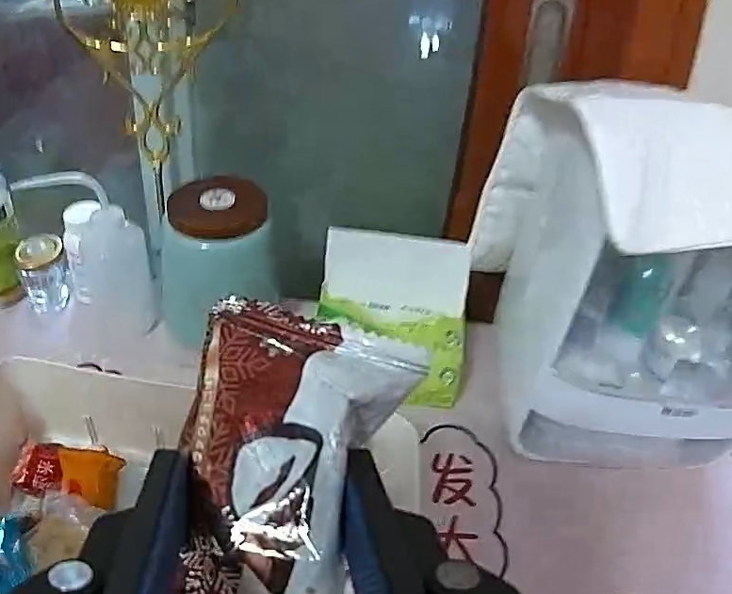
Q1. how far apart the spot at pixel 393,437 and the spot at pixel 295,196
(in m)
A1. 0.277 meters

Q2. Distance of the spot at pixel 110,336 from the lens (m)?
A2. 0.515 meters

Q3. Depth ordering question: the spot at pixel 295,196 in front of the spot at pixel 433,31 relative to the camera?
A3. no

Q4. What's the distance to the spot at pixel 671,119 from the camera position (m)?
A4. 0.304 meters

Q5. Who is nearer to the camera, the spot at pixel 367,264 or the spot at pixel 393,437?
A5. the spot at pixel 393,437

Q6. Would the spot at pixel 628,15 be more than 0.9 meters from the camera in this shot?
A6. no

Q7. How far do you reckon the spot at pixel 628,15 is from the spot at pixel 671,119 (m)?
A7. 0.154 meters

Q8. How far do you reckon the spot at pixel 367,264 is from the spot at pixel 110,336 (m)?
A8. 0.256 meters

